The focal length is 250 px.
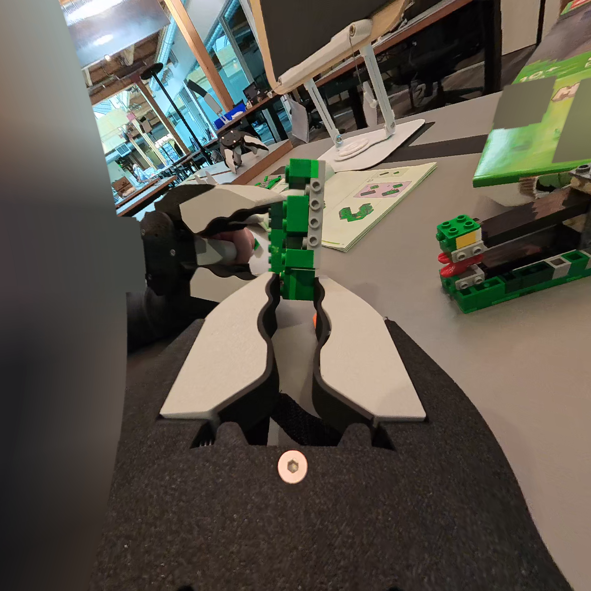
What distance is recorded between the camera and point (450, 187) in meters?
0.272

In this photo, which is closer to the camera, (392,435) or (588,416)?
(392,435)

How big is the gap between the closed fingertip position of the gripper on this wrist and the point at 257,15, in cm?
62.7

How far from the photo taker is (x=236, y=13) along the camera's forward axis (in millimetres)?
4777

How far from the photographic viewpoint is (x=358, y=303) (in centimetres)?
10.3

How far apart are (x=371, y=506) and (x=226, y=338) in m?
0.060

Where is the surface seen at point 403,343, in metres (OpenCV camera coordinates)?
(0.037, 0.016, 0.084)

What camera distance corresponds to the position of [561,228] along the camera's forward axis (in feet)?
0.487

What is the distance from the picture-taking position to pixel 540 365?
0.127m

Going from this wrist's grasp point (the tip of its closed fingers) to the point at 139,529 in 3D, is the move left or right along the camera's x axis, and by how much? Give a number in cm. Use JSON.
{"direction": "left", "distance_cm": 2.6}

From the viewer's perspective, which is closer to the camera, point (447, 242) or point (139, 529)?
point (139, 529)

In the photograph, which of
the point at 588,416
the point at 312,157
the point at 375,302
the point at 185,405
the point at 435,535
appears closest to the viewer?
the point at 435,535

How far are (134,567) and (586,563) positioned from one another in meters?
0.141

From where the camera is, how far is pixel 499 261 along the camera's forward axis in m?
0.153

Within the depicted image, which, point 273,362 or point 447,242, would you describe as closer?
point 273,362

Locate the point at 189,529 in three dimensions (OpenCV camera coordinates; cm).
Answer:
(-1.8, 3.9, 4.1)

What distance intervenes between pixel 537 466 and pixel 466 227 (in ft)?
0.373

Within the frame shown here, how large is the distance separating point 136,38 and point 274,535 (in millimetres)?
6235

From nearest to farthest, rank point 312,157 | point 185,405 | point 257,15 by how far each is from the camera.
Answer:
1. point 185,405
2. point 257,15
3. point 312,157

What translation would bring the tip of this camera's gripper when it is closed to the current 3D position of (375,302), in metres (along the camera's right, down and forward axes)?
(0.067, 0.016, 0.065)

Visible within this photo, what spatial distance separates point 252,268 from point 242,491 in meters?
0.326

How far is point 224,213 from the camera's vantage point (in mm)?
179

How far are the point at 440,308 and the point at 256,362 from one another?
0.502 ft

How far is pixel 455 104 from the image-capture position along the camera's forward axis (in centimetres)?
43.9

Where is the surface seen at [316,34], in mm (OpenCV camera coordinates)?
(33, -405, 386)

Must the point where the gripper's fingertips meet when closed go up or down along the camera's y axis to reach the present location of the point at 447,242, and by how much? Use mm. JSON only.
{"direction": "up", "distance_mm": 21}

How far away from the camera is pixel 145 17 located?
3.928 metres
